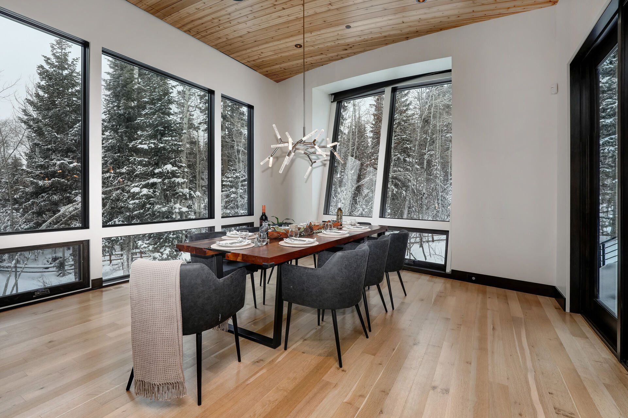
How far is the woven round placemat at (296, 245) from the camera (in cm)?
250.2
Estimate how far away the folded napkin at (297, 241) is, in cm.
256.8
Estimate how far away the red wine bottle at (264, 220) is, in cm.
275.4
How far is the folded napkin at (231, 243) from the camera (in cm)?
238.7
